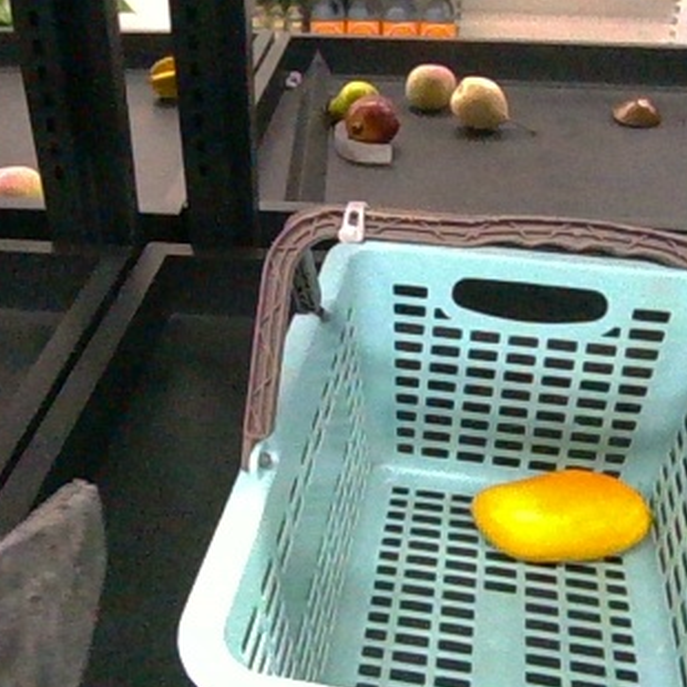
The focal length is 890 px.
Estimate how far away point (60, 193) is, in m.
0.886
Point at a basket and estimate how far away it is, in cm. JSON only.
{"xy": [222, 628], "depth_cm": 35.7}
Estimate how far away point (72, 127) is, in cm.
85.0
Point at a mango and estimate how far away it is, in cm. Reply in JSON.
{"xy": [564, 515], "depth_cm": 60.2}
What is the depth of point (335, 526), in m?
0.566
